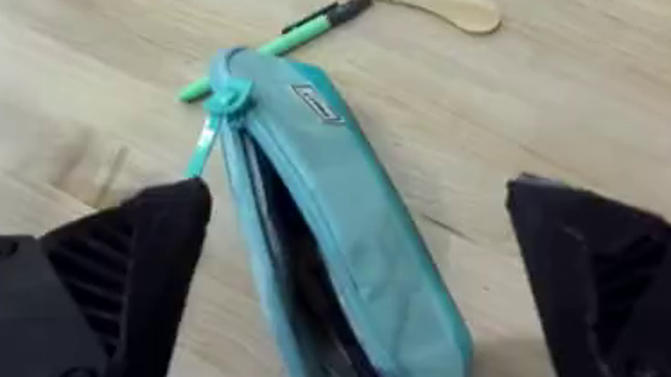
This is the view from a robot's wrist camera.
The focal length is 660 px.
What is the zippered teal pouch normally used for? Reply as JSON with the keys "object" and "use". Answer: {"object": "zippered teal pouch", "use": "holding small items such as pens and pencils"}
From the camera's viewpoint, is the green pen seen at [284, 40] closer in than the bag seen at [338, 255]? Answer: nope
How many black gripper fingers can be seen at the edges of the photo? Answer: Two
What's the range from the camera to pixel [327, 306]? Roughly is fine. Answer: 34cm
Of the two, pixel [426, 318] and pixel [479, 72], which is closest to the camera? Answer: pixel [426, 318]
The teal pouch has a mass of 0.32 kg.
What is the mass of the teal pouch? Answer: 0.32 kg
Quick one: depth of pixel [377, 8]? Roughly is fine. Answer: 44cm
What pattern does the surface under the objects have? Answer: Light wood grain
